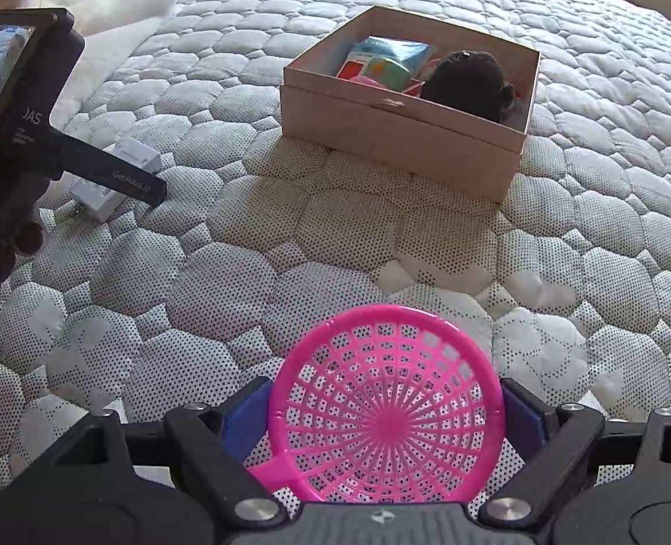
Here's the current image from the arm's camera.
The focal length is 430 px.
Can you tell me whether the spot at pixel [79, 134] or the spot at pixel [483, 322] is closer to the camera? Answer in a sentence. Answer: The spot at pixel [483, 322] is closer to the camera.
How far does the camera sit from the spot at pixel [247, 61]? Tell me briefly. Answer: Around 0.470 metres.
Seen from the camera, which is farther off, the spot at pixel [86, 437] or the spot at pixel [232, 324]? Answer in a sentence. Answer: It would be the spot at pixel [232, 324].
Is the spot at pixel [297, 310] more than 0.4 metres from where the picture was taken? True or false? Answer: false
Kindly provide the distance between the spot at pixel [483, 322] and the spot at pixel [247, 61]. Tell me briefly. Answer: roughly 0.412 metres
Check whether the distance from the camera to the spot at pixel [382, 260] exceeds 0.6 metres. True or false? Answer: false
